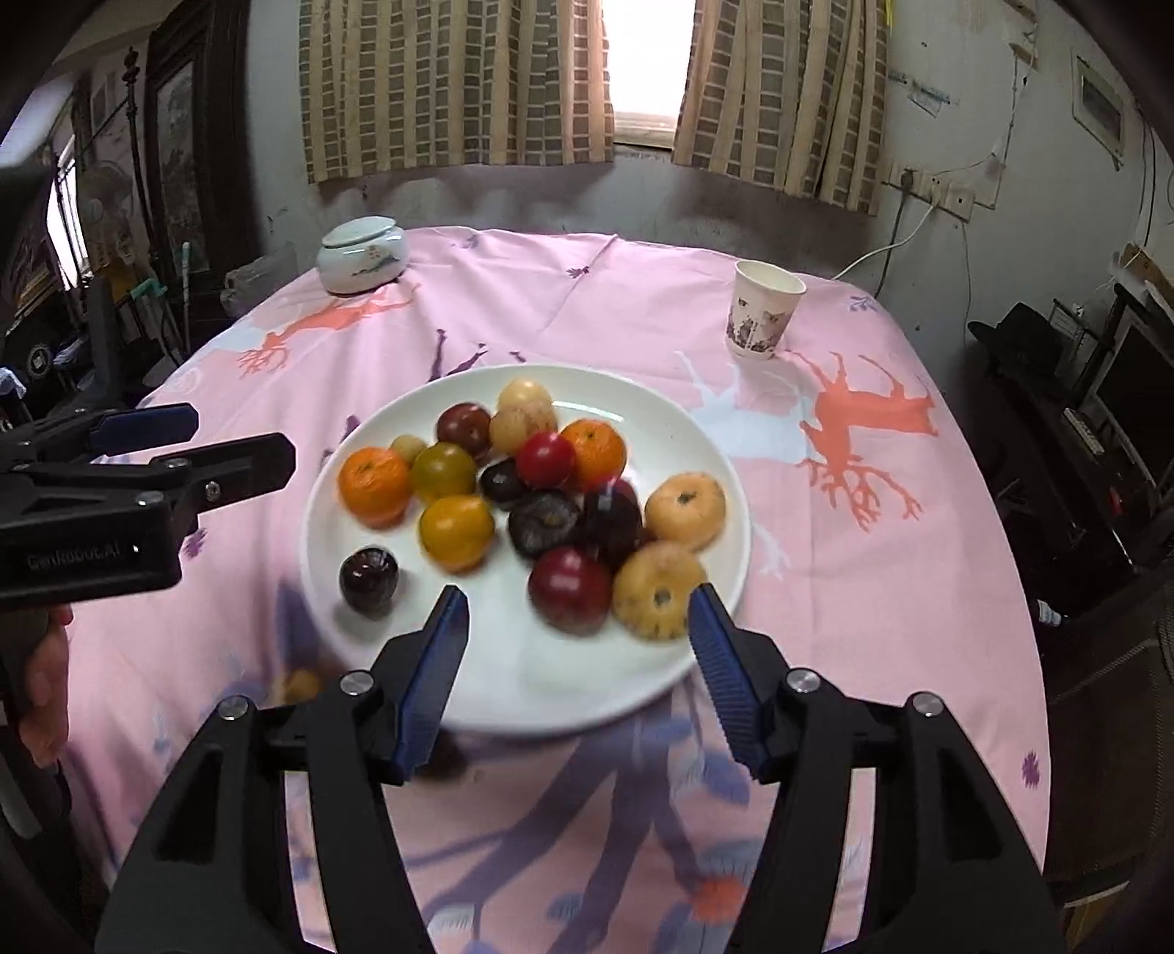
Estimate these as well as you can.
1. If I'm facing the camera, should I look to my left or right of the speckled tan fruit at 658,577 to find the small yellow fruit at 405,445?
Right.
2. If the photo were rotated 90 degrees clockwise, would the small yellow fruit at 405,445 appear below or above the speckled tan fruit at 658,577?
Above.
